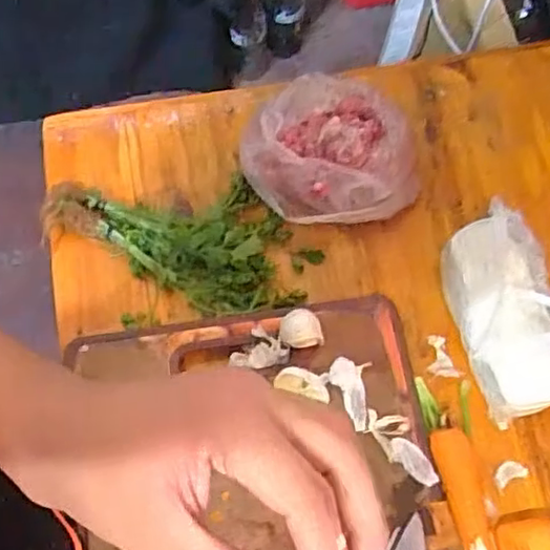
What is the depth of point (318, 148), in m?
0.596
